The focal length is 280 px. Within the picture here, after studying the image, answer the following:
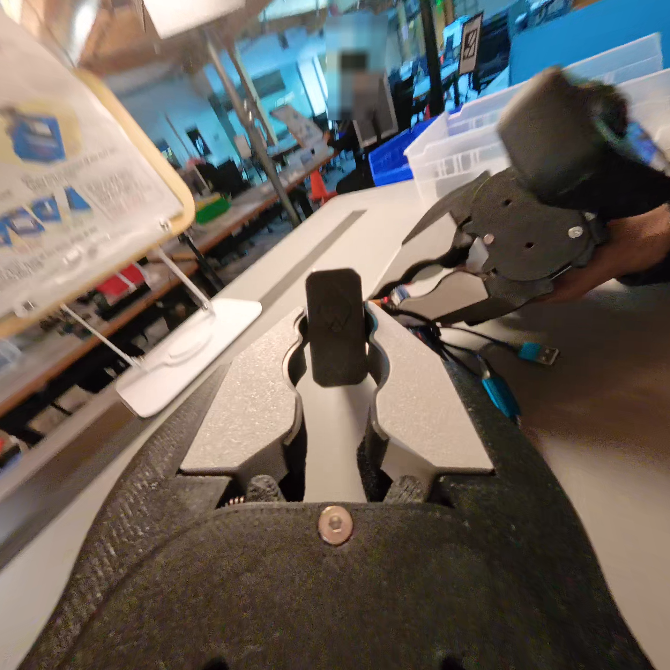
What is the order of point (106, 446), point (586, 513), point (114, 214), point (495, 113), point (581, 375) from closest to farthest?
point (586, 513) → point (581, 375) → point (106, 446) → point (114, 214) → point (495, 113)

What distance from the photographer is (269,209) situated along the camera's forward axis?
2.030 meters

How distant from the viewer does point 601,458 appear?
16.1 cm

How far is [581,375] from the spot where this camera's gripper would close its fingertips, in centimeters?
18.4

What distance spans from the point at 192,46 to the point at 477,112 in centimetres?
644.2

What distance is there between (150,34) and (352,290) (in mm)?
7727

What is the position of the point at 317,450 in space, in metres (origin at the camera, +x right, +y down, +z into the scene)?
(-0.015, 0.096, 0.233)

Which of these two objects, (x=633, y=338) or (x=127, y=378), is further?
(x=127, y=378)

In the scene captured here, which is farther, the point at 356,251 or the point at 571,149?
the point at 356,251

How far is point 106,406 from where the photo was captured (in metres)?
0.417

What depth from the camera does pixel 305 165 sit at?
226.1cm

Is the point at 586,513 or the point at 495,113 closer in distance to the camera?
the point at 586,513

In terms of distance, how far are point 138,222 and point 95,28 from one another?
6.523 m

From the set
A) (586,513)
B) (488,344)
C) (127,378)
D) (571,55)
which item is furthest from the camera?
(571,55)

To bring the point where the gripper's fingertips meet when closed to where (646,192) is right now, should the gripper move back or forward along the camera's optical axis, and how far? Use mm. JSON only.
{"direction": "back", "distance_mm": 33}

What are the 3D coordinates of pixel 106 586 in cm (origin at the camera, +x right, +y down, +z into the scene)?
(-3.8, 4.2, 4.7)

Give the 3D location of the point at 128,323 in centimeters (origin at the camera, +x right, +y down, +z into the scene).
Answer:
(-105.1, -5.8, 142.9)

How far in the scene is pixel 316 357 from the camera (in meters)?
0.124

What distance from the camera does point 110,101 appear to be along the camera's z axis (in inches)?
15.36

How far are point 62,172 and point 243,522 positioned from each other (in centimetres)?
50.8

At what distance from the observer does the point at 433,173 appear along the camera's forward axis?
44.1 centimetres

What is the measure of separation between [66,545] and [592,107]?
45.1 cm

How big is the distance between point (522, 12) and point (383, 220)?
19.454 ft

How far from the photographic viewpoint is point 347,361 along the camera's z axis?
0.125 metres

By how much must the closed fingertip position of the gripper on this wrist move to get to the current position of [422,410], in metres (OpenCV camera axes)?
(0.024, 0.036, -0.075)

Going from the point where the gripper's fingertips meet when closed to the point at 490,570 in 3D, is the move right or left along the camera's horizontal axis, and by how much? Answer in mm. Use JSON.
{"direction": "right", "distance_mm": 25}

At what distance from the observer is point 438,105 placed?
125.6 centimetres
